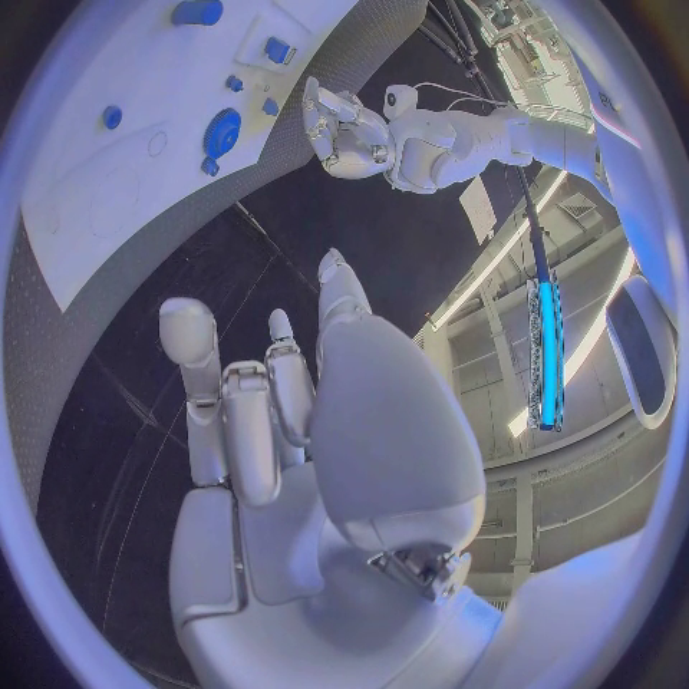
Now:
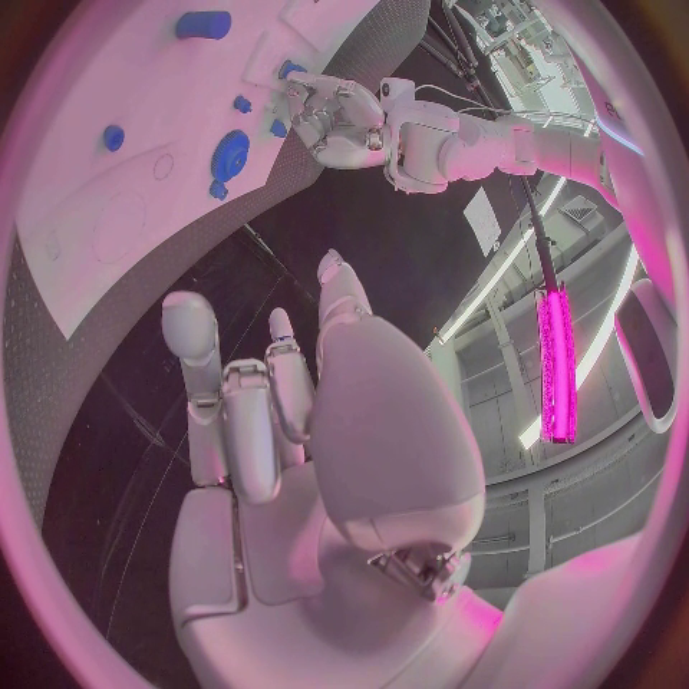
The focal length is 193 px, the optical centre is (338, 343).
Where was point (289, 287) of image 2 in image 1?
[282, 267]
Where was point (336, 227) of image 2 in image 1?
[330, 208]
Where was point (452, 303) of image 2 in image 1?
[445, 289]
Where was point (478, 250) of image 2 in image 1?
[473, 237]
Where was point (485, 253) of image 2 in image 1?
[480, 241]
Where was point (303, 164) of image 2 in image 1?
[296, 143]
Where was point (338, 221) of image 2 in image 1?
[331, 202]
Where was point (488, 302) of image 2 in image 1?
[482, 291]
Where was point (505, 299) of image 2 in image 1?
[500, 289]
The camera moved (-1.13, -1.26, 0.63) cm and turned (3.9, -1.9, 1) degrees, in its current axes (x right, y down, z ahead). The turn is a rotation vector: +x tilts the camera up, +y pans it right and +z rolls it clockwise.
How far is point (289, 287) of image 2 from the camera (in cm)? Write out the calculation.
Same point in image 1: (282, 267)
Lens distortion: too large to triangulate
Estimated depth ≈ 95.4 cm
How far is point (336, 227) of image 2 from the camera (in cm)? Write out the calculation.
Same point in image 1: (330, 208)
Lens distortion: too large to triangulate
Estimated depth ≈ 94.8 cm
